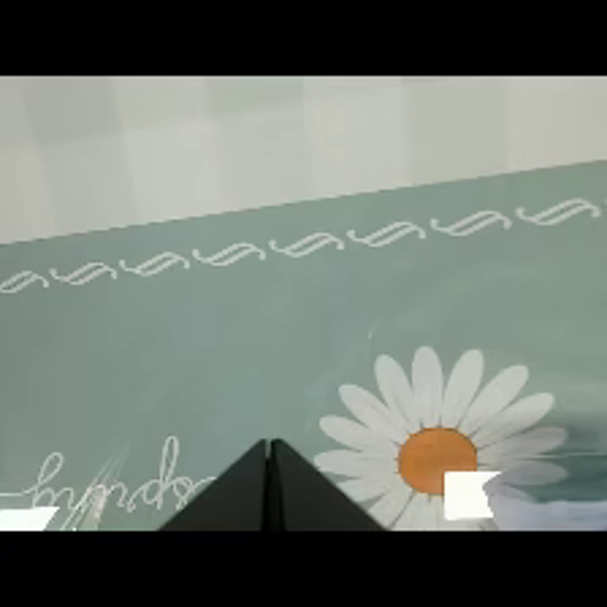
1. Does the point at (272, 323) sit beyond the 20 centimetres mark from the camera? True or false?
true
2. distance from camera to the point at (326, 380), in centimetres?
roughly 32.2 centimetres
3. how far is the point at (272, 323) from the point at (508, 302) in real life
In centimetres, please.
roughly 11.5 centimetres
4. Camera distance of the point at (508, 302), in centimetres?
roughly 29.9 centimetres
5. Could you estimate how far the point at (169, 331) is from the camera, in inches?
roughly 12.6 inches
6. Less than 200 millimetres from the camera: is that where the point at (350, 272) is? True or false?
false
